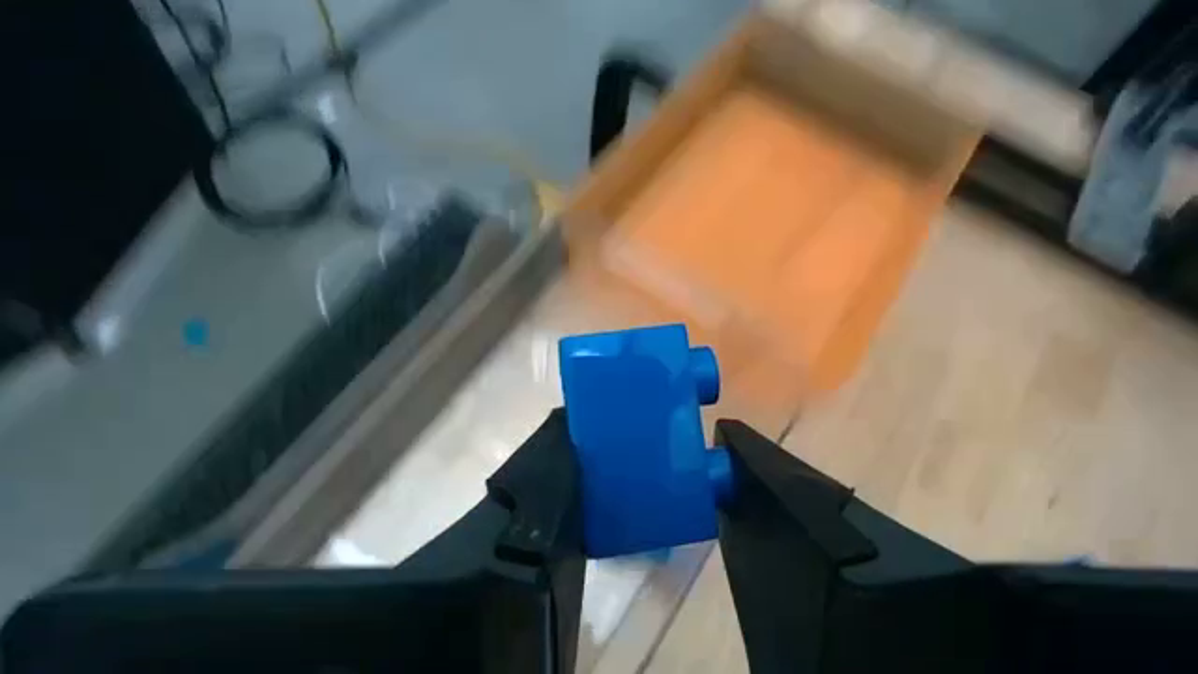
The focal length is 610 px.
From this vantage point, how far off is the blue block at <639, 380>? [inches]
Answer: 3.6 inches
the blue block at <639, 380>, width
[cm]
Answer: 1.9 centimetres
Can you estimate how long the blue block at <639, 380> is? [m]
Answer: 0.033 metres
